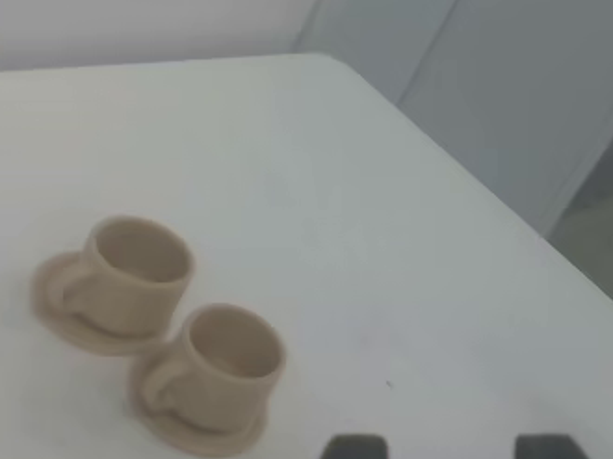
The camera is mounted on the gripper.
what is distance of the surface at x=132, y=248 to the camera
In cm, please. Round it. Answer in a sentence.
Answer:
In this image, the depth of the surface at x=132, y=248 is roughly 53 cm.
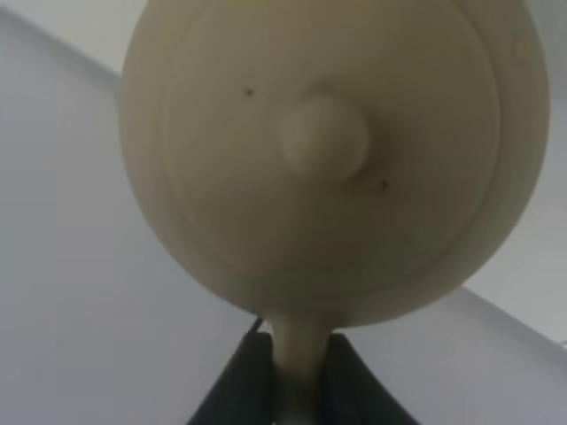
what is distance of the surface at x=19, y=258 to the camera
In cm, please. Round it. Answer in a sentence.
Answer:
In this image, the depth of the surface at x=19, y=258 is roughly 33 cm.
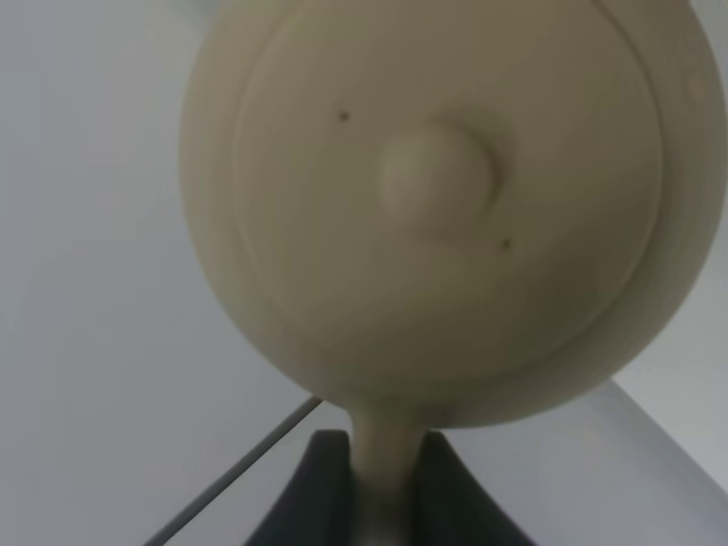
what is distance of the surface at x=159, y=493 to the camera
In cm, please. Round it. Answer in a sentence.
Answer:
In this image, the depth of the surface at x=159, y=493 is roughly 29 cm.
